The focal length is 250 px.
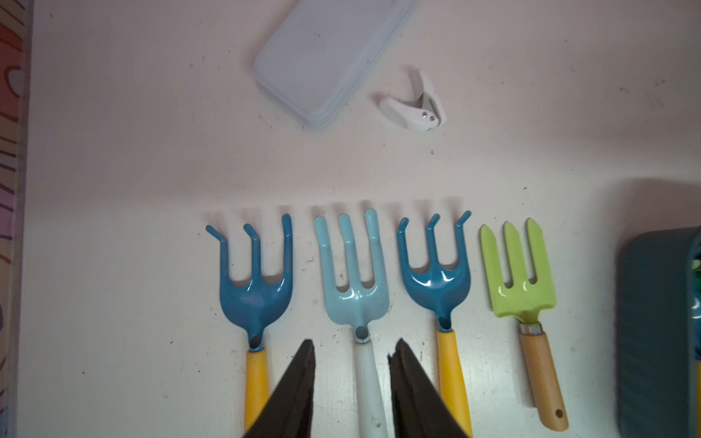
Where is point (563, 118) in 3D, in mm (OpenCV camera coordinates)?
(246, -109, 286)

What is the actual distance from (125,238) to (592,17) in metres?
0.575

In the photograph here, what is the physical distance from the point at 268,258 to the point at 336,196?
0.300ft

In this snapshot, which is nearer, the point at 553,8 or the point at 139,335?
the point at 139,335

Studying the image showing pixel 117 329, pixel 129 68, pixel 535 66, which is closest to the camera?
pixel 117 329

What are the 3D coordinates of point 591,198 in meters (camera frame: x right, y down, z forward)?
(0.271, -0.022, 0.281)

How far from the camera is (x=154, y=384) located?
242 millimetres

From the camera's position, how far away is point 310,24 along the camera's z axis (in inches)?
9.66

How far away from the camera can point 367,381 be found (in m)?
0.237

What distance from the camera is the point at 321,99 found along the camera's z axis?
243 millimetres

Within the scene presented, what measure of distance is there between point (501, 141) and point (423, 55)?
0.416 feet

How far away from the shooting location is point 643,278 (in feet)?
0.814

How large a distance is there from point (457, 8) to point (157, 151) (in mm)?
367

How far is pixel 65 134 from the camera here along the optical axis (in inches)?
10.05

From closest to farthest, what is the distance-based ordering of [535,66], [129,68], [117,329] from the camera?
[117,329]
[129,68]
[535,66]

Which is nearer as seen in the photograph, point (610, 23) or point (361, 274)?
point (361, 274)

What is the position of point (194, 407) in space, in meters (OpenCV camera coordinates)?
(-0.147, 0.167, 0.242)

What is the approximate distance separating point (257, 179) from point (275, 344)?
15.7cm

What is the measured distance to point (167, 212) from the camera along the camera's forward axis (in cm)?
25.5

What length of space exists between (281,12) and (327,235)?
0.788 ft

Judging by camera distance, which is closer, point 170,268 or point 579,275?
point 170,268

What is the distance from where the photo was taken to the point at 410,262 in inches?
10.42

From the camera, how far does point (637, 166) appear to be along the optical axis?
0.941 ft
